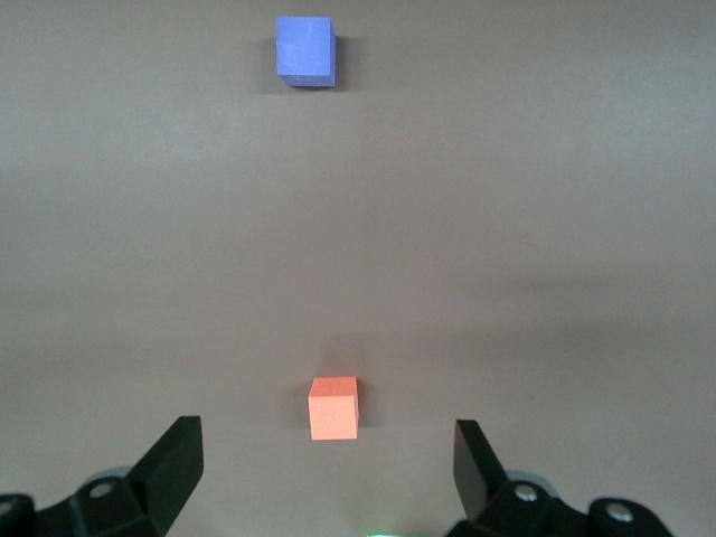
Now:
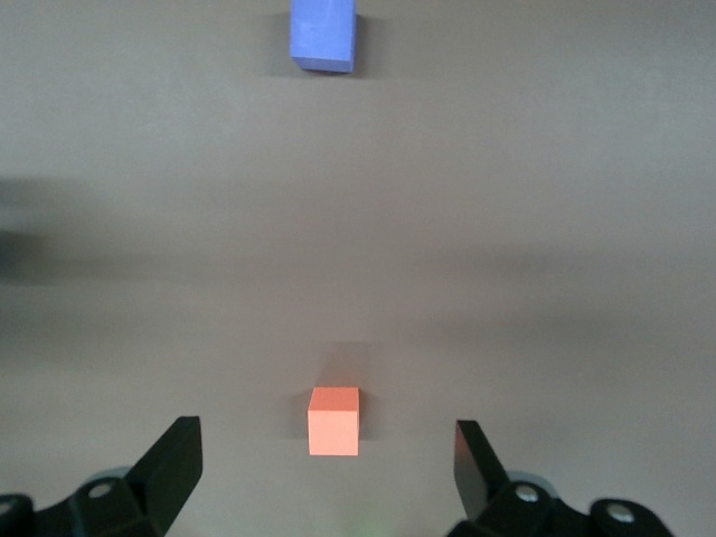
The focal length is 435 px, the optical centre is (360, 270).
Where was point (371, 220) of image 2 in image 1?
[359, 219]
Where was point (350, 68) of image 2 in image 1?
[332, 83]
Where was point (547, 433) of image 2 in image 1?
[538, 414]
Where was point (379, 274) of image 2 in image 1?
[369, 268]
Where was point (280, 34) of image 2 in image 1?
[269, 56]
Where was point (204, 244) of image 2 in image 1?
[208, 248]
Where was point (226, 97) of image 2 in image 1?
[223, 115]
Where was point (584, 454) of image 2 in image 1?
[575, 433]
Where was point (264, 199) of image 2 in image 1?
[261, 204]
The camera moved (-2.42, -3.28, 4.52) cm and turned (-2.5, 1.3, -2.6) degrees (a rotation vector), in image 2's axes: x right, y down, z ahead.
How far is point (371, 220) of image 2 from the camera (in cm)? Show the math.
Match in image 1: (359, 219)
Lens distortion: small
With the camera's turn undone = (359, 219) rotated by (2.5, -1.3, 2.6) degrees = (352, 199)
Shift in y = 199 − 220 = -21 px
Pixels from centre = 199 − 270 = -71 px
Depth = (focal length × move down − pixels from centre × move ahead) ÷ shift = (435 × (-3.28) − (-71) × 4.52) ÷ (-21) = (-1426.8 − (-320.92)) ÷ (-21) = -1105.88 ÷ (-21) = 52.7 cm
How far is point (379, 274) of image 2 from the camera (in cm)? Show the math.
Match in image 1: (369, 268)
Lens distortion: small
With the camera's turn undone = (369, 268) rotated by (2.5, -1.3, 2.6) degrees = (360, 249)
Shift in y = 249 − 274 = -25 px
Pixels from centre = 249 − 270 = -21 px
Depth = (focal length × move down − pixels from centre × move ahead) ÷ shift = (435 × (-3.28) − (-21) × 4.52) ÷ (-25) = (-1426.8 − (-94.92)) ÷ (-25) = -1331.88 ÷ (-25) = 53.3 cm
